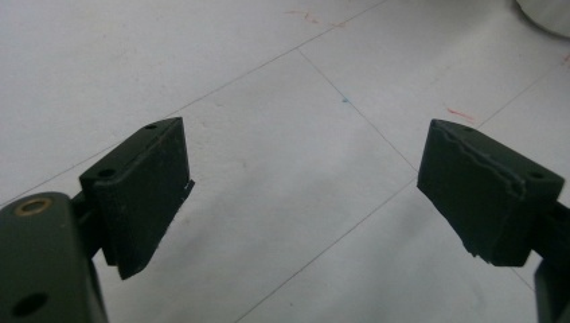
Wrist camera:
### Tell me the distance from the viewpoint to the spot at pixel (282, 203). (Unit: centimetres) Round it.
Around 12 centimetres.

### How much distance separates the camera from the spot at pixel (387, 277) in centimetres? Round it.
Its depth is about 11 centimetres.

### Distance, the spot at pixel (440, 304) to the spot at pixel (246, 259) in centimetres? Round it.
It comes to 7 centimetres.

### distance camera the spot at pixel (319, 195)
(Unit: centimetres) Round it.
Somewhere near 12 centimetres.

### Depth to the spot at pixel (209, 115), please. (Unit: centimetres) Round it.
Maybe 14 centimetres.

### Is the spot at pixel (440, 304) nearer than 20 centimetres to the camera or not?
yep

### If you stretched a string from the spot at pixel (359, 160) straight to the spot at pixel (282, 203), how long would it be in centimetres? Round it.
Around 4 centimetres.

### Could you estimate how far the spot at pixel (359, 160) is from the camera in centimetres? Round it.
That's 13 centimetres.

